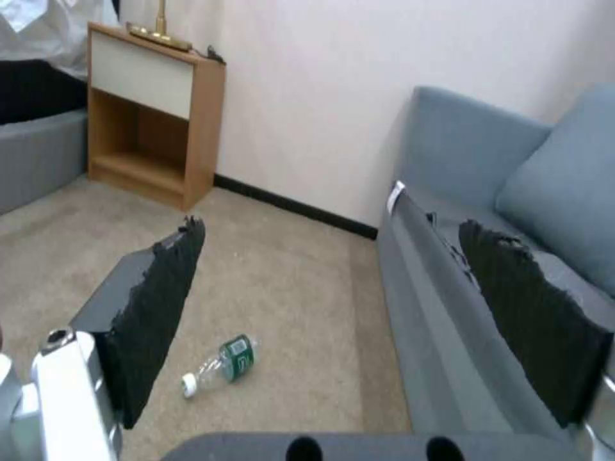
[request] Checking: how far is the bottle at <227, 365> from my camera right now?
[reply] 0.662 m.
